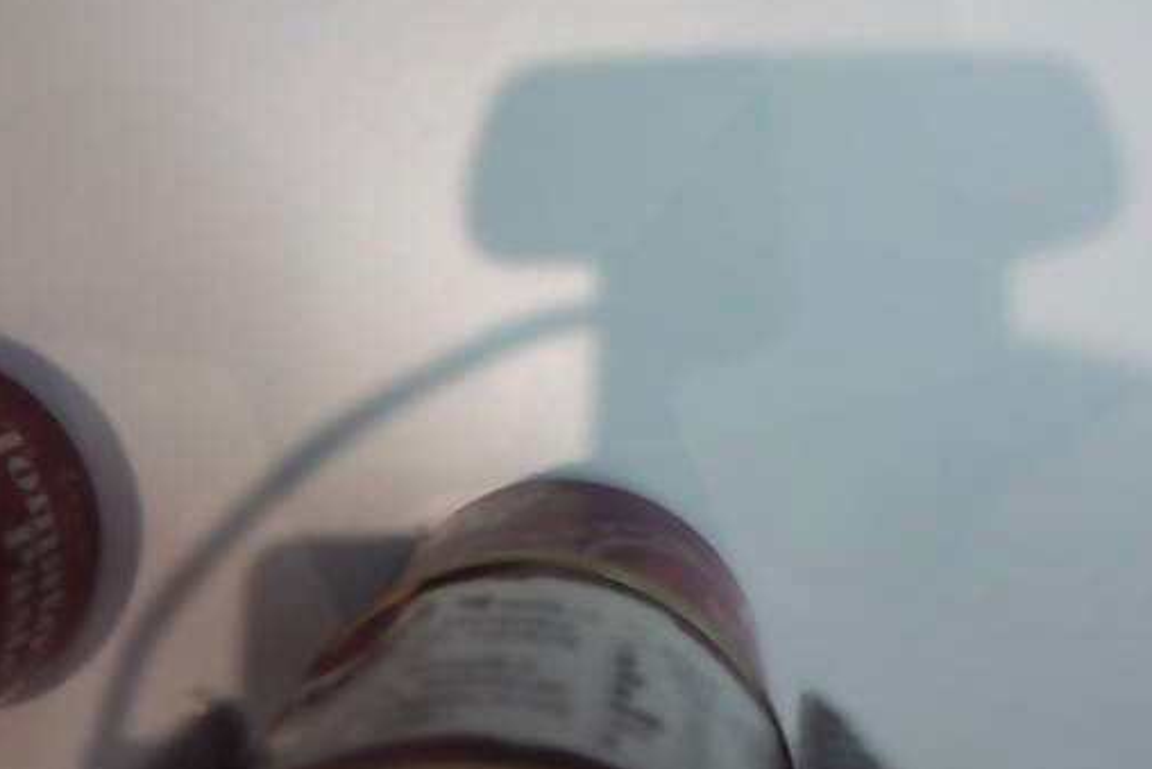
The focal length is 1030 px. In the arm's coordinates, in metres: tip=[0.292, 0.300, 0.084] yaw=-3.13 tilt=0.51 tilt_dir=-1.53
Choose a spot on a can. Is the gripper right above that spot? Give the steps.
Can: at (552, 686)
Where the gripper would land: (526, 711)
Error right in the picture ~ 0.004 m
Error up in the picture ~ 0.009 m
Picture right, in the arm's axes = (cos(yaw), sin(yaw)) = (cos(-3.13), sin(-3.13)) = (-1.000, -0.012)
Picture up, in the arm's axes = (-sin(yaw), cos(yaw)) = (0.012, -1.000)
Move = error right * picture right + error up * picture up = 0.004 * (-1.000, -0.012) + 0.009 * (0.012, -1.000) = (-0.004, -0.009) m
Target = tip + move = (0.292, 0.300) + (-0.004, -0.009) = (0.288, 0.291) m
Distance to move = sqrt((-0.004)**2 + (-0.009)**2) = 0.010 m
Lined up (within 0.02 m)? 0.010 < 0.02, so yes
